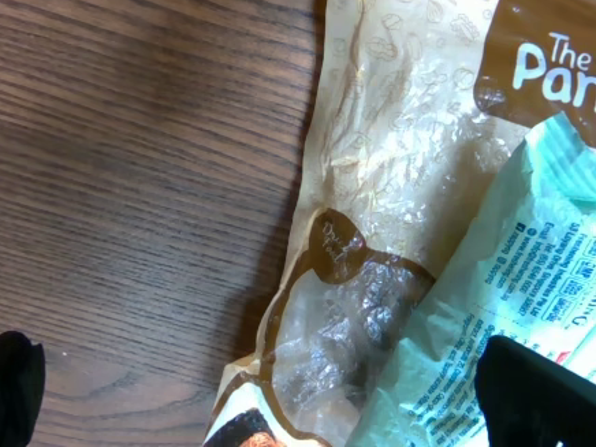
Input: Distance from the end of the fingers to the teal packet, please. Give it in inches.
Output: Measured from the fingertips, the teal packet is 2.9 inches away.
